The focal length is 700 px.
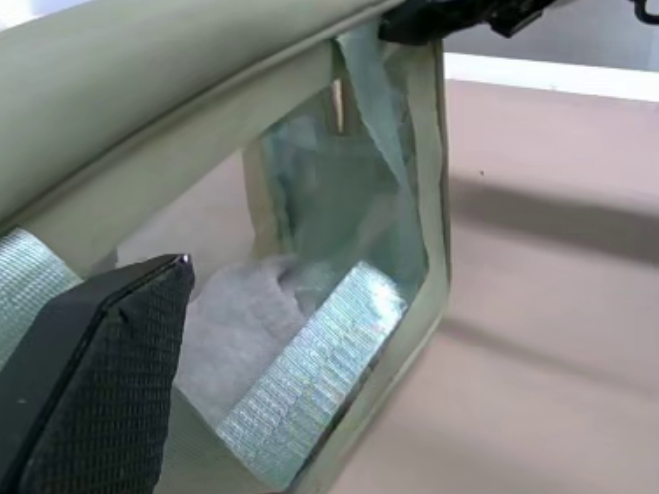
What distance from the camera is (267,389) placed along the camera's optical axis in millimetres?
198

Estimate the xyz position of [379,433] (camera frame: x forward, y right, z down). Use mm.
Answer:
(273, 20, 73)

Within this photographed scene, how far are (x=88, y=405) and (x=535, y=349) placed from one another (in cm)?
26.9

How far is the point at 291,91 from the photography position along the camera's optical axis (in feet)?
0.66

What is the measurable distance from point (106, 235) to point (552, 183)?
357 mm

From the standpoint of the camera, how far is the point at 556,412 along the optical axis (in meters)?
0.28

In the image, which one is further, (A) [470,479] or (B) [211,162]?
(A) [470,479]

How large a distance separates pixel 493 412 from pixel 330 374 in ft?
0.30

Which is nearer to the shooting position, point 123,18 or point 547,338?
point 123,18

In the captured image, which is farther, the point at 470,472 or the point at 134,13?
the point at 470,472

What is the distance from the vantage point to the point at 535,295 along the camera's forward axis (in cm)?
34.5

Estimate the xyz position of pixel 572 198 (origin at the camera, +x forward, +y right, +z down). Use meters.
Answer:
(0.430, 0.154, -0.031)

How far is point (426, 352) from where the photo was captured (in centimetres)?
31.2

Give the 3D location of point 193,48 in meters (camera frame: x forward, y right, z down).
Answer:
(0.168, -0.032, -0.048)

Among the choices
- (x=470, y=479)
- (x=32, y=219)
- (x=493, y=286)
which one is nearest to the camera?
(x=32, y=219)

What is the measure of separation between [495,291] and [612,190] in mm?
146

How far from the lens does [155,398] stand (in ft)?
0.29

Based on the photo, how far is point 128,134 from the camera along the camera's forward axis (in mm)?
153

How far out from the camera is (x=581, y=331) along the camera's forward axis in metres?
0.32

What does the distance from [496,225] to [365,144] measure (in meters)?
0.18

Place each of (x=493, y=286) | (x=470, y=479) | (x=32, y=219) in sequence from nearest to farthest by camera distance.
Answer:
(x=32, y=219)
(x=470, y=479)
(x=493, y=286)

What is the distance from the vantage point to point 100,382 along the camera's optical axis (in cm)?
7.3

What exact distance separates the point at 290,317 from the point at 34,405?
173mm
